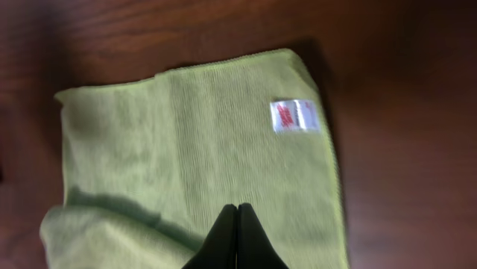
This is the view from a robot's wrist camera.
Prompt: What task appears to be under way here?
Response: A gripper seems to be handling or folding a cloth.

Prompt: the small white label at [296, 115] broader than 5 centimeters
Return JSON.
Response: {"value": false}

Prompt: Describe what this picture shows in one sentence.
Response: A pale green cloth with a small white and red tag lies partly folded on a dark brown surface, with a black pointed gripper tip at the bottom edge.

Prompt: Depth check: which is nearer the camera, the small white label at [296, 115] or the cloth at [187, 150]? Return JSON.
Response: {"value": "small white label"}

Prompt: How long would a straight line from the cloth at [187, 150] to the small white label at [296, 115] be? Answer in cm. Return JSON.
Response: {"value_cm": 10.2}

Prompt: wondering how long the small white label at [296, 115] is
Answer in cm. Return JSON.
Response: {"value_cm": 3.4}

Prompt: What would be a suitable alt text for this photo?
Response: Green cloth on a dark brown surface, seen from above a black gripper.

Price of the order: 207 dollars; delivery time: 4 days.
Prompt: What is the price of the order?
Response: 207 dollars

